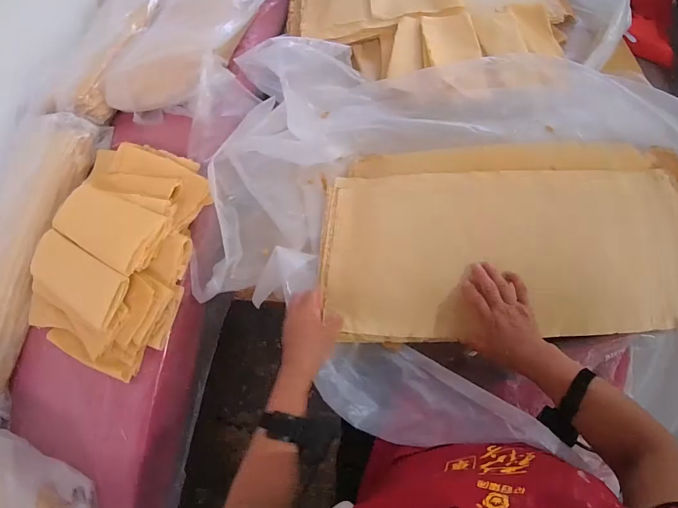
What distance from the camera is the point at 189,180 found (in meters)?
0.693

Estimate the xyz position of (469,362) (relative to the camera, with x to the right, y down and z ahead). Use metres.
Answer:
(0.215, 0.176, 0.602)

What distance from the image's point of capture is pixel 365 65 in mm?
894

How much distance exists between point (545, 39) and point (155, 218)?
3.147ft

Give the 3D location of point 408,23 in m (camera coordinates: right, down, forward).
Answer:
(0.183, -0.541, 0.817)

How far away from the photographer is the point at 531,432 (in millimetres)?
413

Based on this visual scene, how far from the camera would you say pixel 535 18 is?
30.76 inches

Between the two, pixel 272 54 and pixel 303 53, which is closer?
pixel 272 54

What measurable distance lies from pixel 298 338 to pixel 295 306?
0.172 feet

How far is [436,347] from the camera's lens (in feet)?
2.147

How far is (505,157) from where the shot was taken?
64.3 centimetres

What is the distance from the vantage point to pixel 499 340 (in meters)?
0.531

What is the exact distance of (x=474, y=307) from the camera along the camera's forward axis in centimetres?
55.6

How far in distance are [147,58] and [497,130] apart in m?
0.848

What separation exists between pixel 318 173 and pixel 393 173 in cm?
14.6

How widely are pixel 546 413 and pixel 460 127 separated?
0.506 meters

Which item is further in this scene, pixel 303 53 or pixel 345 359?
pixel 303 53

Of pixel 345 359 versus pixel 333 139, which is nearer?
pixel 345 359

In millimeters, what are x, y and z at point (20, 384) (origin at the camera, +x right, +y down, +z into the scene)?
(-701, 313, 640)

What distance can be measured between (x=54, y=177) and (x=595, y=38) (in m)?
1.438

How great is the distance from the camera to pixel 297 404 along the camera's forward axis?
0.481 meters
